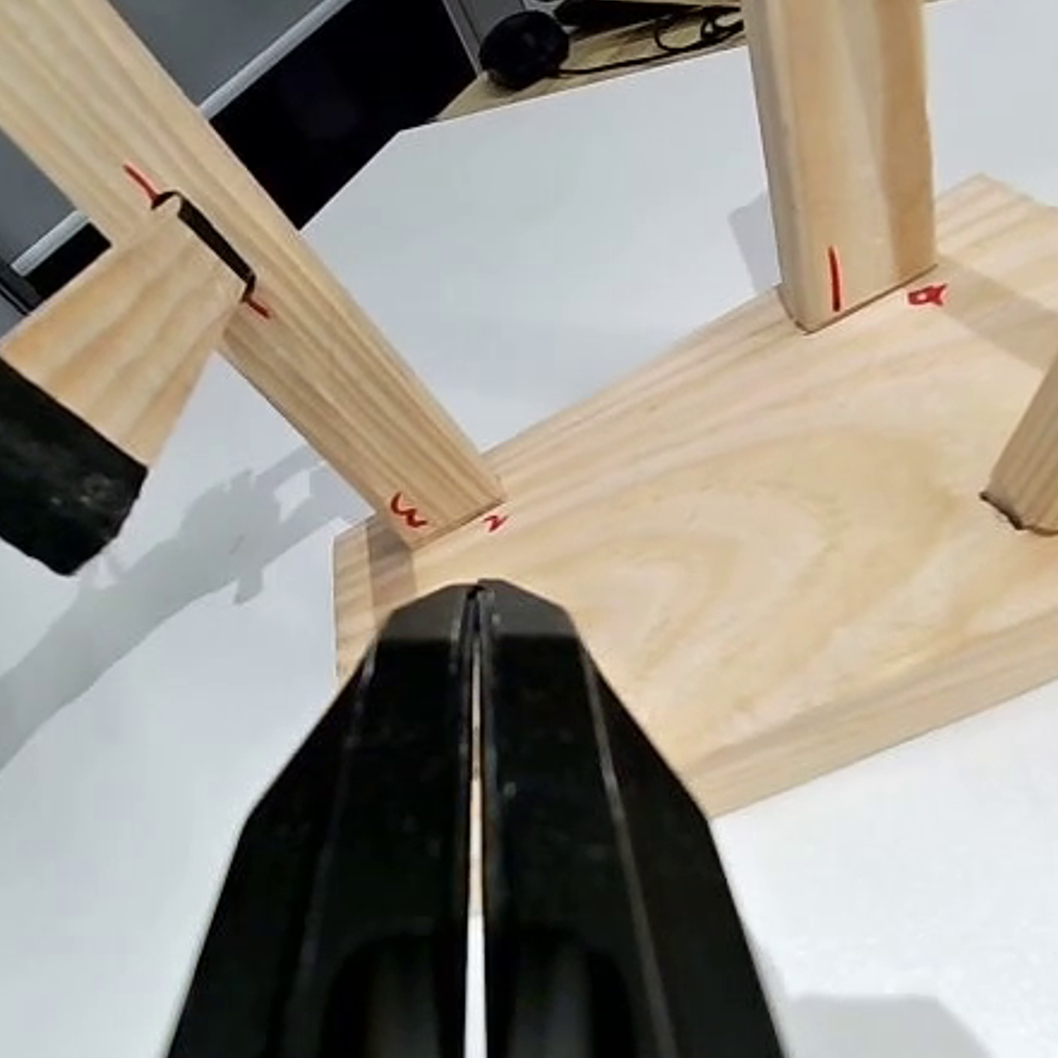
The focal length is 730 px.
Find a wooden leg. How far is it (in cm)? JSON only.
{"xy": [831, 3], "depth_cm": 16.0}
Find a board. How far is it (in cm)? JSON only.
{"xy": [778, 560], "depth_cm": 17.1}
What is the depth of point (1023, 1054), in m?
0.117
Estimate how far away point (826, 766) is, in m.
0.157
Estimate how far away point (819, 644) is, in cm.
15.5
